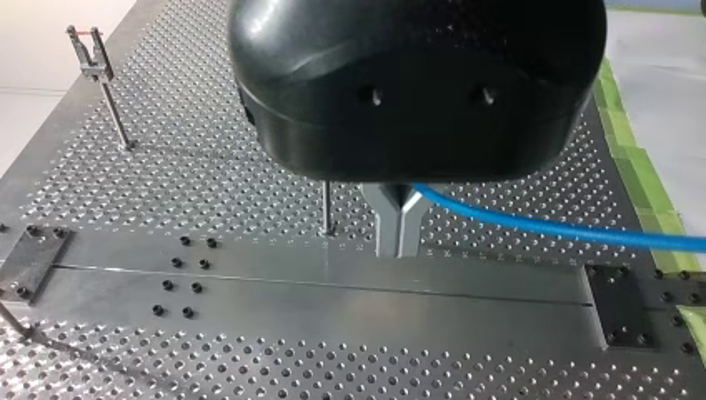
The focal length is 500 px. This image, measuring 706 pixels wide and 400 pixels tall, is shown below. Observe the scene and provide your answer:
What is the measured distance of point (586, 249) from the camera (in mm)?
586

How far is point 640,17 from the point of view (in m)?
0.99

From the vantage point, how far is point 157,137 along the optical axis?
0.69 meters

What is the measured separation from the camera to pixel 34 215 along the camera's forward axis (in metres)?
0.59

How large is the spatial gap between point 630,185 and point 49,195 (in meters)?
0.73

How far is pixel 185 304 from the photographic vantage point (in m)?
0.52

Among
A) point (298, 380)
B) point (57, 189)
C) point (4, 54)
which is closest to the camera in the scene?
point (298, 380)

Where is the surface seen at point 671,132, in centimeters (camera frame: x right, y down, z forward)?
(45.9, -11.5, 74.1)

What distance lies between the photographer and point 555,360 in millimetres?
489

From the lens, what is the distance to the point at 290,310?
518 millimetres

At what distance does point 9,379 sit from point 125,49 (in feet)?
1.88

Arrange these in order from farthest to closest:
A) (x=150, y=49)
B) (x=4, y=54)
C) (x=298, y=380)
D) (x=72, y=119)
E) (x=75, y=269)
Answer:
(x=4, y=54) > (x=150, y=49) > (x=72, y=119) > (x=75, y=269) > (x=298, y=380)

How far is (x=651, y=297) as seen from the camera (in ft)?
1.78

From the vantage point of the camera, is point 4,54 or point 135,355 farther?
point 4,54

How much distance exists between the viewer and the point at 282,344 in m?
0.49

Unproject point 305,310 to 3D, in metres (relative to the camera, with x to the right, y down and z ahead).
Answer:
(-0.053, 0.102, 0.519)

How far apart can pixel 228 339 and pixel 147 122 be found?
14.75 inches

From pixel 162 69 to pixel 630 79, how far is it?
758 mm

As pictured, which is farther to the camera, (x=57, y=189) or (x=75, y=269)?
(x=57, y=189)

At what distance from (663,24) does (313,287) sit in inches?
34.79

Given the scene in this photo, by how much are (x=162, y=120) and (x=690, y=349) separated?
2.287 ft

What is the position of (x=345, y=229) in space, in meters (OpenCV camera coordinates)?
(-0.014, 0.021, 0.596)

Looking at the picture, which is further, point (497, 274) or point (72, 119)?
point (72, 119)
